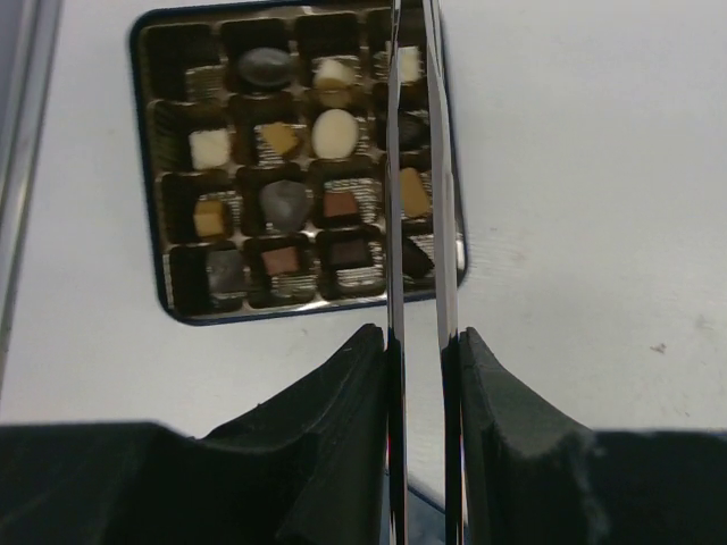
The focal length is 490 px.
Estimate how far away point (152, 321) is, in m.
0.335
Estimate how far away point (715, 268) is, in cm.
36.0
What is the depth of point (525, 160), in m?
0.351
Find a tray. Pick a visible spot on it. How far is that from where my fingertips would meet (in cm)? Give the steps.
Where the fingertips would meet: pixel (421, 334), depth ~ 14.9 cm
Tray: pixel (191, 42), depth ~ 28.8 cm
Forward = object depth - fingertip depth = 28.8 - 14.9 = 13.9 cm
Right of the fingertips ~ -14.1 cm
Down from the fingertips ~ -15.6 cm
Distance = sqrt(forward**2 + right**2 + down**2) = sqrt(13.9**2 + (-14.1)**2 + (-15.6)**2) = 25.2 cm
